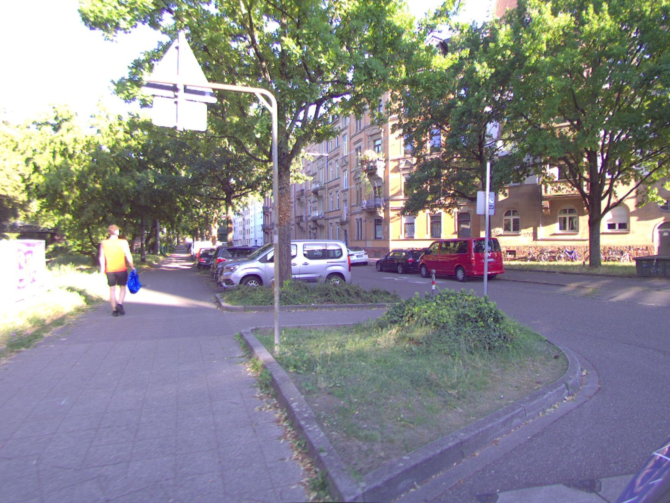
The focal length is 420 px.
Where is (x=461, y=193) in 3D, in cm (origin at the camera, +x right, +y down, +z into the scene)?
(808, -355, 2650)

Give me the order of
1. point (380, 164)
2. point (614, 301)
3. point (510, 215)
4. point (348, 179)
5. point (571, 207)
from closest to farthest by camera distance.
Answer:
point (614, 301) → point (571, 207) → point (510, 215) → point (380, 164) → point (348, 179)

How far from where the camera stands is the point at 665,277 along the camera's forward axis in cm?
1593

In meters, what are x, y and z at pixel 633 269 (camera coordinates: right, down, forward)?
(12.73, 0.72, 17.78)

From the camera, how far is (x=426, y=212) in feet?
121

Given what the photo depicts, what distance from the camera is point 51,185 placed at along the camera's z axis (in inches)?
806

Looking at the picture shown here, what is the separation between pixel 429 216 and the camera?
36.7 metres

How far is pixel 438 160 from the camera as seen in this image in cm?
2493

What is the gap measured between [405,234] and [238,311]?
30.5 m

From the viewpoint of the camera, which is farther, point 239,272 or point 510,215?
point 510,215

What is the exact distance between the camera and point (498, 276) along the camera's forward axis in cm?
1943

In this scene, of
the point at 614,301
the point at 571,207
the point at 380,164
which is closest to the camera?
the point at 614,301

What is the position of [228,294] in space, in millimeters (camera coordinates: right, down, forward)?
(-2585, 995, 10105)

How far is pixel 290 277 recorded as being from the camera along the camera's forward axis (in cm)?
1118

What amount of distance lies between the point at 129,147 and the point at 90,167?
2329mm

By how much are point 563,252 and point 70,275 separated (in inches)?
1191

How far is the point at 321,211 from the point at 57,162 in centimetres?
3457

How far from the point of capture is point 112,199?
2374 centimetres

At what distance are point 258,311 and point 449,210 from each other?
83.2 feet

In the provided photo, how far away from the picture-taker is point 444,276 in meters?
20.7

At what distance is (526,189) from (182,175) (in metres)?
24.7

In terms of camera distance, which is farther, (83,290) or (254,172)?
(254,172)

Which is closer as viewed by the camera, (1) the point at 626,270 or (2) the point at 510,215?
(1) the point at 626,270
